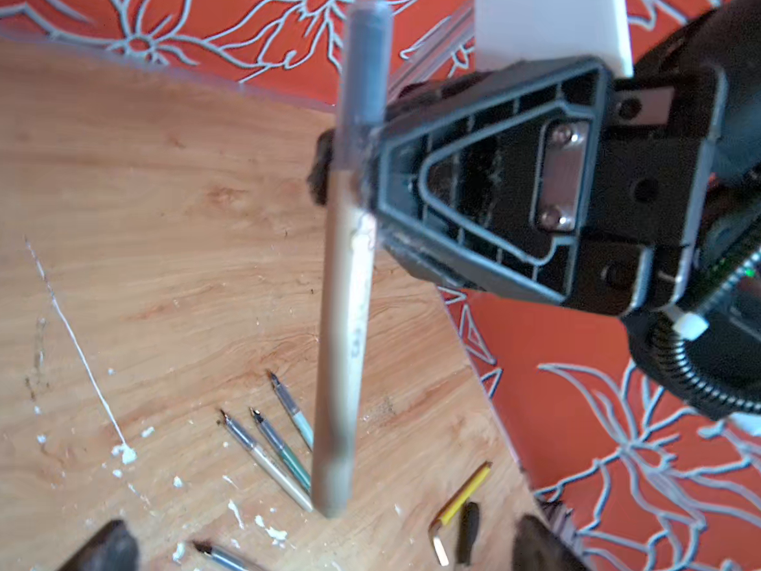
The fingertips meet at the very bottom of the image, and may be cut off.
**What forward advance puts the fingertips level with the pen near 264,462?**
0.227 m

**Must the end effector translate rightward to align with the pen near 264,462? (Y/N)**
N

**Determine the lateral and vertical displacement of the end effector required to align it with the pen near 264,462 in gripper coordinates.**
left: 0.043 m, down: 0.217 m

